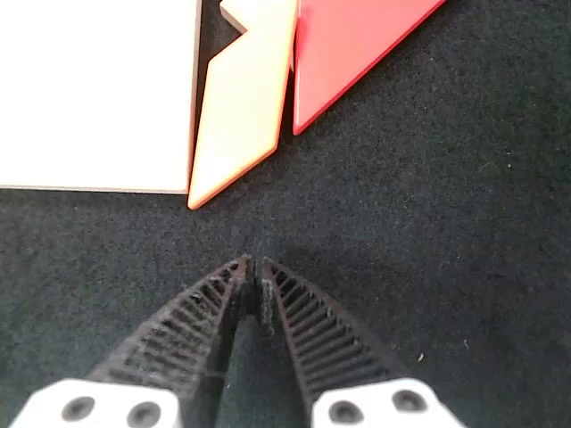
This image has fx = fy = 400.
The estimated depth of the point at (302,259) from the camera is 0.135 meters.
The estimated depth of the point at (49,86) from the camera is 0.136 meters.
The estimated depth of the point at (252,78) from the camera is 0.131 meters.
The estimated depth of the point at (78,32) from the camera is 0.138 meters.
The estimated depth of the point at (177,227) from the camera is 0.134 meters.
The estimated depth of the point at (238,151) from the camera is 0.130 meters.
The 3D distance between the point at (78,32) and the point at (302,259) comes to 0.108 meters.
